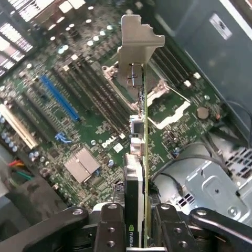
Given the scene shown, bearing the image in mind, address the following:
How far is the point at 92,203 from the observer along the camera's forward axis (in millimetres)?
342

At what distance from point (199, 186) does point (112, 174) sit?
14.1cm

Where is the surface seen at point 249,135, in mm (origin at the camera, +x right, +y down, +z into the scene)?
(200, 15, 332)

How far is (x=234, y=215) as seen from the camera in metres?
0.267

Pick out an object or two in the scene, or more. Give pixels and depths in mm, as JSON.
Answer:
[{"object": "NVIDIA-marked gpu", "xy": [134, 173], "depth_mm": 132}]

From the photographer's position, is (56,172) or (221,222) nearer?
(221,222)

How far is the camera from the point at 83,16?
343mm

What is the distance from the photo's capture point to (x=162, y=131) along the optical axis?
34.6 centimetres

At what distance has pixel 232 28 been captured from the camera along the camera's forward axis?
0.734ft

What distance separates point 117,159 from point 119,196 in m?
0.215

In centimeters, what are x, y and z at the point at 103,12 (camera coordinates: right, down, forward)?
(-3.8, -19.0, 34.5)

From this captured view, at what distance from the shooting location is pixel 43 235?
80 millimetres

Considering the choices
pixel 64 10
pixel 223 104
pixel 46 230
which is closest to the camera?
pixel 46 230

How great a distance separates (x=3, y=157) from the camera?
0.315m

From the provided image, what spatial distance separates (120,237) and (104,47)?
0.313 m

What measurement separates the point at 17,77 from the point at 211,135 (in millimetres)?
346

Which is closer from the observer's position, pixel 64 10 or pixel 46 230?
pixel 46 230

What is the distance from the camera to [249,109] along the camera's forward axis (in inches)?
12.00
